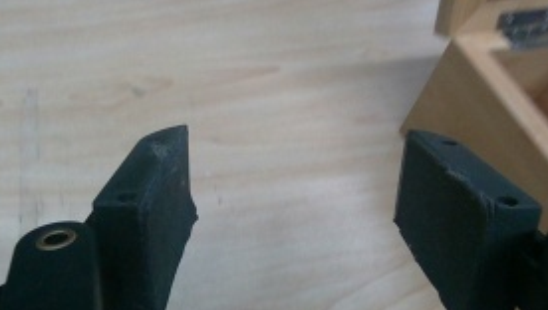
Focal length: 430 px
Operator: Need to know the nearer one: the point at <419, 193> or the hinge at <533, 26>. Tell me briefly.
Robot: The point at <419, 193> is nearer.
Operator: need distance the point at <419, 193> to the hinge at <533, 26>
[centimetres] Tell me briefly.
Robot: Around 18.0 cm, point to point.
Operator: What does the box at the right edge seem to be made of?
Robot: It seems to be made of light brown wood.
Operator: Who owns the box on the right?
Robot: Can't tell from the photo.
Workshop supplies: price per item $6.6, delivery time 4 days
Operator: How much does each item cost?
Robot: Each item costs $6.6.
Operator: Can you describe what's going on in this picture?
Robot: Two dark gripper fingers reach in from the bottom of the view, held apart with nothing between them. Below them is a pale surface with a wood-grain look, and part of an open box with a metal fitting shows at the right edge.
